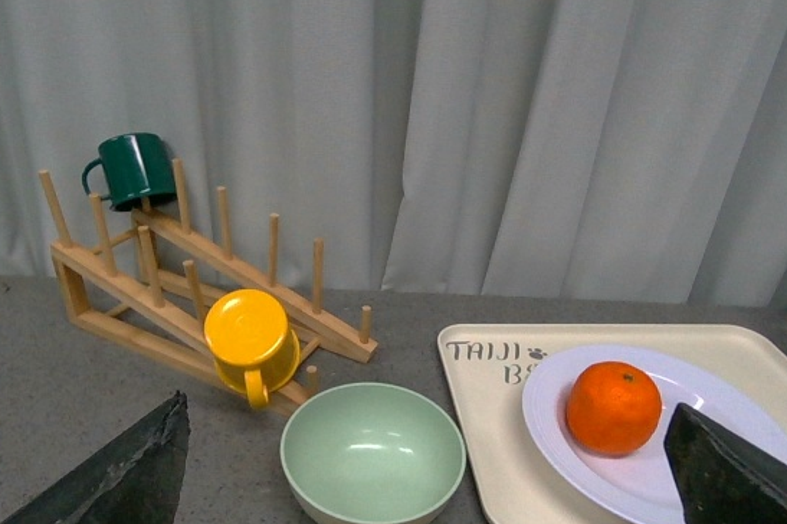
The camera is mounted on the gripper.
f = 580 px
Work out how far left or right the orange is from the claw. Answer in centimetres. A rough figure will do. Digits only. Positive means left. Answer: -19
You're looking through the wrist camera. How would you move to aim straight at the plate at pixel x=633, y=485 in centimetres? A rough figure will do. Digits only. Positive means left and up. Answer: (-21, -29)
How much reach is still needed along the approach axis to get level with the plate at pixel x=633, y=485 in centimetres? A rough figure will do. Digits only. Answer: 26
Along the gripper's axis, how far is the orange ahead of the jaws in centimetres? A rough figure will do. Digits only. Answer: 28
